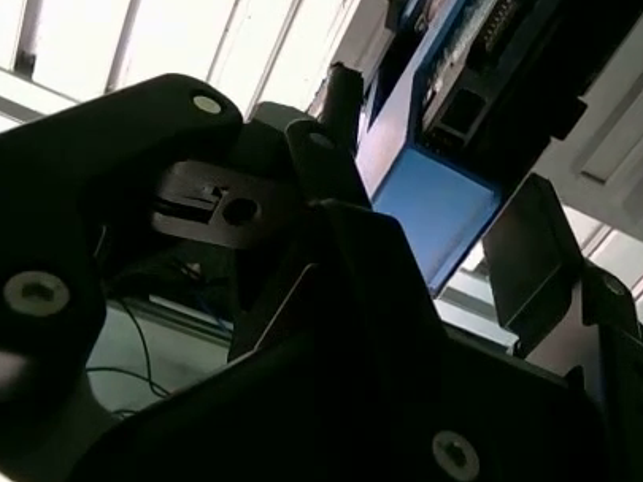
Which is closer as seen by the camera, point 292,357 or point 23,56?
point 292,357

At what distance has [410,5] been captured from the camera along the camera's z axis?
22.8 centimetres

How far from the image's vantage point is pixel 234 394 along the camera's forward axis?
0.232 ft

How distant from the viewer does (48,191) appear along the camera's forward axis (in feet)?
0.260

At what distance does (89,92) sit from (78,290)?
0.819 ft

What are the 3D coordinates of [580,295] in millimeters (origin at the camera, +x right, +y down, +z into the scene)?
(47, 10, 111)

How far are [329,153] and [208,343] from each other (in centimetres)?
130.1

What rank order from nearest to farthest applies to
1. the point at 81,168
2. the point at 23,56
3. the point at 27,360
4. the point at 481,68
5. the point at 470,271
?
the point at 27,360 < the point at 81,168 < the point at 481,68 < the point at 23,56 < the point at 470,271

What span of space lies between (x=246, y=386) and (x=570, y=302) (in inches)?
2.72

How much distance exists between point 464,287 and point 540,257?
20.9cm

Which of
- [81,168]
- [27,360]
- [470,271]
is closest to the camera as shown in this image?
[27,360]

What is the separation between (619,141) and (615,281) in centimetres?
16.3

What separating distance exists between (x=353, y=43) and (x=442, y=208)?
0.153 meters

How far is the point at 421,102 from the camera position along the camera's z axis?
0.423 ft

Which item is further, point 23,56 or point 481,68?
point 23,56

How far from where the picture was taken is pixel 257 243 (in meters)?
0.108

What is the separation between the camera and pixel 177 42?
27.4 centimetres

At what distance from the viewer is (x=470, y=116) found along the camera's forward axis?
11.3 centimetres

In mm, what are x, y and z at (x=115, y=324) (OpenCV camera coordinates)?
(-423, 170, 1366)

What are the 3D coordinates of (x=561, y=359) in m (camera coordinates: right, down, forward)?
(0.041, 0.020, 0.104)

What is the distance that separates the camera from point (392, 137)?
0.131 meters

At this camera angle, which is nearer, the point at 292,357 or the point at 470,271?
the point at 292,357

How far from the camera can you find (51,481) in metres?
0.063
